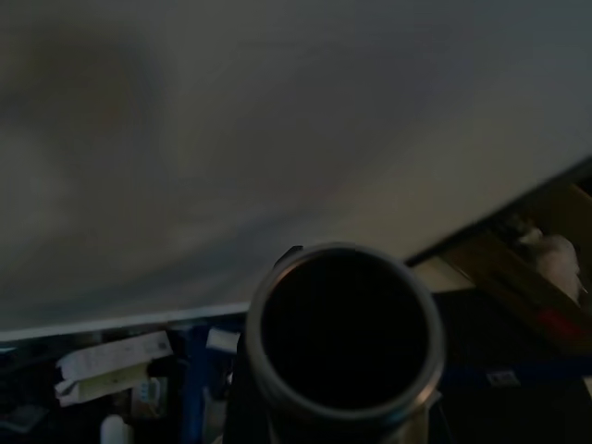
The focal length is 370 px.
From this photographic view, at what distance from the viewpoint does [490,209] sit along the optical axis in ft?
1.240

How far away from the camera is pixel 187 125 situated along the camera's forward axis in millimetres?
164

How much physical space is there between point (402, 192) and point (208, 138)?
0.171 m

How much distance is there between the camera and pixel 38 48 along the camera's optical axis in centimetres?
11.7

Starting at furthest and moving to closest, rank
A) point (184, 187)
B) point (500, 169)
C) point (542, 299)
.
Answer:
point (542, 299) > point (500, 169) > point (184, 187)

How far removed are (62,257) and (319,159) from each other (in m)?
0.205

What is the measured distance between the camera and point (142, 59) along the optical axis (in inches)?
5.01

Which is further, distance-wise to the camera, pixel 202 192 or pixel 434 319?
pixel 202 192

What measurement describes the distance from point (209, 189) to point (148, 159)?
1.83 inches

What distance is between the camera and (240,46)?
131 mm

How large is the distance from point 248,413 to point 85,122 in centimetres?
13.4

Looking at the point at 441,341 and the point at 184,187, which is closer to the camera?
the point at 441,341

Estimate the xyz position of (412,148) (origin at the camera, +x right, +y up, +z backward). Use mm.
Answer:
(72, 46, -227)

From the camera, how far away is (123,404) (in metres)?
0.563

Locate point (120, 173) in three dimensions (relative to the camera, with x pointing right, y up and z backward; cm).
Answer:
(-8.9, 2.5, -18.8)

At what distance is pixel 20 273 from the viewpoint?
28.3 centimetres

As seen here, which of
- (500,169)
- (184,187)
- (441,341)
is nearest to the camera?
(441,341)

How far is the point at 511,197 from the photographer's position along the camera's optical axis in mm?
355

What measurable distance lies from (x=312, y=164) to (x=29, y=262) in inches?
8.61

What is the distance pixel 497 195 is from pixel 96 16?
34.1 centimetres

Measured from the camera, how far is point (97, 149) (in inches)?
6.56

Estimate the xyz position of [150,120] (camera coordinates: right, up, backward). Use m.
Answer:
(-0.062, 0.043, -0.156)

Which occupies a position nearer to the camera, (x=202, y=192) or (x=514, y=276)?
(x=202, y=192)
